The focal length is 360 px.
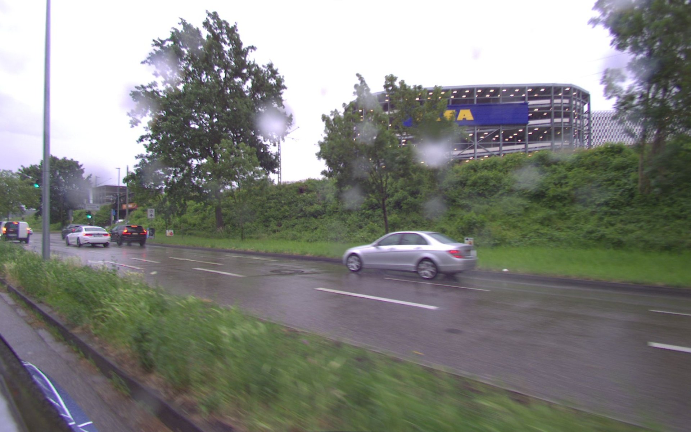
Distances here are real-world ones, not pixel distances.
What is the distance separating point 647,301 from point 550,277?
7.41 ft

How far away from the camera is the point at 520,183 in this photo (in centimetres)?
2336

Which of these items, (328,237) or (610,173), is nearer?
(610,173)

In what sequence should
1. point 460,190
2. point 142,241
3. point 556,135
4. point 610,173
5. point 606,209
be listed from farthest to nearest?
1. point 556,135
2. point 142,241
3. point 460,190
4. point 610,173
5. point 606,209

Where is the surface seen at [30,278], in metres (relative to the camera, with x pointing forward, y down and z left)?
(7.96, 1.37, 6.87)

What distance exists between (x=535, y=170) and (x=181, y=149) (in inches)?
1220

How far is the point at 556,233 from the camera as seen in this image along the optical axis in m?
17.4

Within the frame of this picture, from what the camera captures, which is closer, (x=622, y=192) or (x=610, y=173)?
(x=622, y=192)

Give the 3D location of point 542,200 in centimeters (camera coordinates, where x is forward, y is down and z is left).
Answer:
(2107, -82, -1185)

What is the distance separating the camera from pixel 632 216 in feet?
55.8

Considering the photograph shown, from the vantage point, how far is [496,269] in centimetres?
953

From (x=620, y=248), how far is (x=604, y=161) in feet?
30.5

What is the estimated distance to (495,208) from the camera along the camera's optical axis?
22.3 m

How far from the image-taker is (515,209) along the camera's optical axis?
21.1 meters

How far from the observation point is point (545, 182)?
2137 cm

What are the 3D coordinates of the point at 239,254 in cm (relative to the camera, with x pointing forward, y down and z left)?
(2139, 229, 597)

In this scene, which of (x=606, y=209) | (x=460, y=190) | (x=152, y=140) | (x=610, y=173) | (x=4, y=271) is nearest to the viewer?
(x=4, y=271)

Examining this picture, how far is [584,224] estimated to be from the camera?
18063 millimetres

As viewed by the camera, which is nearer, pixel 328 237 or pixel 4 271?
pixel 4 271

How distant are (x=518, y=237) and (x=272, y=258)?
12647 mm

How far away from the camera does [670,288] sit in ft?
29.3

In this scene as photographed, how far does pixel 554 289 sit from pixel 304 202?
85.3 ft

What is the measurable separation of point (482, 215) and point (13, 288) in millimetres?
21623
